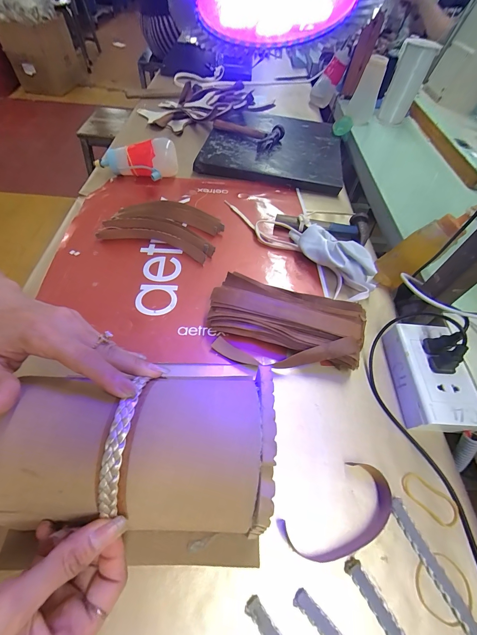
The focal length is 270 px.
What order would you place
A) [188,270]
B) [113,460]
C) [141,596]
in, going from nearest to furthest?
[113,460], [141,596], [188,270]

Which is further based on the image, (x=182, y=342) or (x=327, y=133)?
(x=327, y=133)

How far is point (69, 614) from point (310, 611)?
0.574 feet

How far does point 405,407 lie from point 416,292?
0.443 feet

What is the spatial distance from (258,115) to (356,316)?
67.8 cm

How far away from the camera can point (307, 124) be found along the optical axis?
69.0cm

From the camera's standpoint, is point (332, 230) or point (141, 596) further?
point (332, 230)

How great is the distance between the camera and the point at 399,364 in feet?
1.072

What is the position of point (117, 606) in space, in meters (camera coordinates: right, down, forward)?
(-0.093, 0.222, 0.209)

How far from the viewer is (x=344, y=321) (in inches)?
12.72

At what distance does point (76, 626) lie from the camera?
160 millimetres

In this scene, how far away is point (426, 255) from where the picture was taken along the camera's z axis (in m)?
0.368

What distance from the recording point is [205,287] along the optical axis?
0.398 meters

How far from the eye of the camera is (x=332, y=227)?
1.538 feet

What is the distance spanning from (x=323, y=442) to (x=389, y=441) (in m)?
0.076

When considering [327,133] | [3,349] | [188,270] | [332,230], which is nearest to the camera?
[3,349]

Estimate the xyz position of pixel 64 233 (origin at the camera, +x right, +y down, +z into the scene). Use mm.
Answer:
(-275, -133, 431)

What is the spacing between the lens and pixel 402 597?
0.228 m

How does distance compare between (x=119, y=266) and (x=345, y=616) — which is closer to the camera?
(x=345, y=616)

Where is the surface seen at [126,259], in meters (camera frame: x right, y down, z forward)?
(-0.174, -0.090, 0.423)

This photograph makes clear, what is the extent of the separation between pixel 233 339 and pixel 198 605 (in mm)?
242

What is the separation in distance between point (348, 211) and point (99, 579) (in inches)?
23.65

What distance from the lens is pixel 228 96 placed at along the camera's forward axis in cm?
78.3
